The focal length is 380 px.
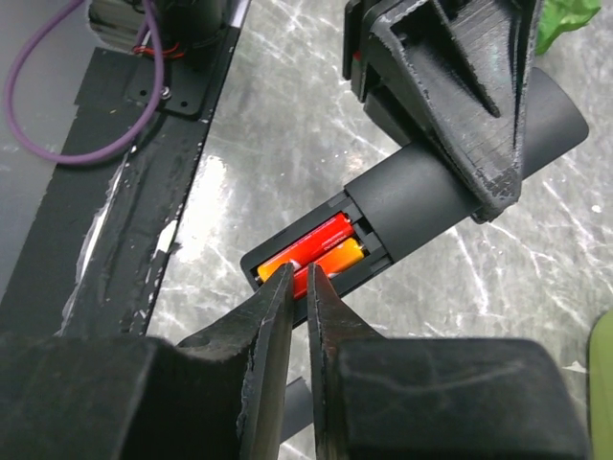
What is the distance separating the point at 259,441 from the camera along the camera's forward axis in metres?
0.08

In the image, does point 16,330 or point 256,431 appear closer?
point 256,431

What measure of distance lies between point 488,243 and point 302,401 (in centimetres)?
24.4

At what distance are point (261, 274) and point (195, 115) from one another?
0.27 meters

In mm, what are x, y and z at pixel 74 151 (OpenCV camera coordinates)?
(-221, -70, 345)

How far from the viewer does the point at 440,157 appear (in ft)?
0.49

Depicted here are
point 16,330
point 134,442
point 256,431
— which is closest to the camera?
point 134,442

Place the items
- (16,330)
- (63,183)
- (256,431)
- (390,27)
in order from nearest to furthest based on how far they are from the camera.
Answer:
(256,431), (390,27), (16,330), (63,183)

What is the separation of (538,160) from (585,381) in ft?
1.13

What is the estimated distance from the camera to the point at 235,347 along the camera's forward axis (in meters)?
0.07

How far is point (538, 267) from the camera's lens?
15.56 inches

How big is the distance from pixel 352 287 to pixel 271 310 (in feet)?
0.18

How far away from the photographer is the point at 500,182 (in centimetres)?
14.0

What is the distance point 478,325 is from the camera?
37.2 cm

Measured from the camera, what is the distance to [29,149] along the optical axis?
335mm

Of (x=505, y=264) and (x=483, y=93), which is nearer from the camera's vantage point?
(x=483, y=93)

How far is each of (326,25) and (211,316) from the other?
1.098ft

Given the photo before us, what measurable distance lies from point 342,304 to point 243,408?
0.04 meters

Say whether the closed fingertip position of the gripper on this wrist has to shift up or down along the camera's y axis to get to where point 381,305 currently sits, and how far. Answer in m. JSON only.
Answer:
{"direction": "down", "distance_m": 0.056}

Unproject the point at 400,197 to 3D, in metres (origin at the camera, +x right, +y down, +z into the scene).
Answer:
(0.034, -0.012, 0.147)

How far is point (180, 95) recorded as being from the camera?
1.208ft

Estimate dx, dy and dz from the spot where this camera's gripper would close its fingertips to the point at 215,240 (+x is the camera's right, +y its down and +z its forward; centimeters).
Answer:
(-8.7, -0.7, 20.3)

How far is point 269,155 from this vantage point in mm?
378

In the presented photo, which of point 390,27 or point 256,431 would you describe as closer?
point 256,431

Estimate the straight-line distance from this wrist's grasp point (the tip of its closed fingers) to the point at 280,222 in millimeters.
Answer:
218

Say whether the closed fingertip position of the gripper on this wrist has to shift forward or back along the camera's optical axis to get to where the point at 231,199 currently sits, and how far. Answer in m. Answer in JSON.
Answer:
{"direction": "forward", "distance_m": 0.213}

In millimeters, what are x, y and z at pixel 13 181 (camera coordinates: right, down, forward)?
(-267, -41, 333)
